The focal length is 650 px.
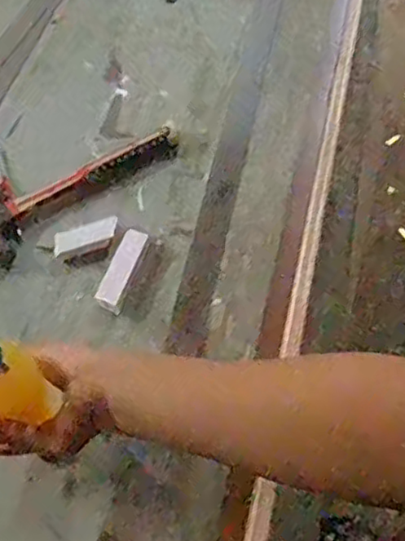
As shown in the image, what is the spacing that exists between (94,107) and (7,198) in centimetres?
19.0

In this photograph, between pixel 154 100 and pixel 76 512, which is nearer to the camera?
pixel 76 512

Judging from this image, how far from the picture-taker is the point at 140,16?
38.26 inches

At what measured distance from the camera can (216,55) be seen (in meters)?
0.93

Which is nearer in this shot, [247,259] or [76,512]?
[76,512]

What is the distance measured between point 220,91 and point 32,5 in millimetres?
354

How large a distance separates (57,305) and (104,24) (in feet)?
1.60

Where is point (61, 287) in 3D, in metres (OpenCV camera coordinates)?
(-0.155, 0.018, 0.719)

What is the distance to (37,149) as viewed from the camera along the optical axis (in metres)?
0.83

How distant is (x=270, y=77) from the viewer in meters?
0.90

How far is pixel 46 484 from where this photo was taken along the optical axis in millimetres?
613

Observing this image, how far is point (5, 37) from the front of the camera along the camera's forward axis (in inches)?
37.60

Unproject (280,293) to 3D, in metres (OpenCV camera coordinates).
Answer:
(0.079, 0.022, 0.674)

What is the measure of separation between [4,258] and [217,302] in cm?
24.5

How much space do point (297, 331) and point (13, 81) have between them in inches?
22.16

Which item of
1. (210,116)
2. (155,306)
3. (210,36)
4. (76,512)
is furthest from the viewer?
(210,36)

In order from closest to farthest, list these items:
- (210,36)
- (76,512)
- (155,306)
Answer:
(76,512), (155,306), (210,36)

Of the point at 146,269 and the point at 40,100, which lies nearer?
the point at 146,269

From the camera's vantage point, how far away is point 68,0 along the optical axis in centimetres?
99.3

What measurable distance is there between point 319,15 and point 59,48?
39.6cm

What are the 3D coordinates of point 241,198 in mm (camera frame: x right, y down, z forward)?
(47, -87, 788)

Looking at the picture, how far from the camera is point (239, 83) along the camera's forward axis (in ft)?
2.94

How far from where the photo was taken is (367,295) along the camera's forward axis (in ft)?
2.38
